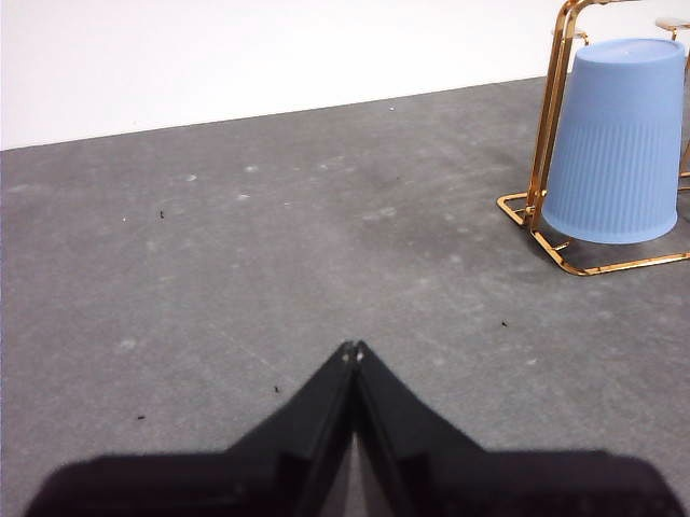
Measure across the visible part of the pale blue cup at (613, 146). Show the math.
True size ≈ 12.2 cm
Edges: (608, 243), (619, 40)
Apparent size = √((619 - 608)² + (243 - 40)²) = 203 px
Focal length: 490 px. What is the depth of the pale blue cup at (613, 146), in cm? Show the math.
Depth = focal length · true size / apparent size = 490 · 12.2 / 203 = 29.4 cm
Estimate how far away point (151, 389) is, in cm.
28.9
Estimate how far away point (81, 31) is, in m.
0.61
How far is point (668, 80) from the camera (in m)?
0.27
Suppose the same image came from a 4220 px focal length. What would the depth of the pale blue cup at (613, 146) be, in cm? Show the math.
Depth = focal length · true size / apparent size = 4220 · 12.2 / 203 = 253.6 cm
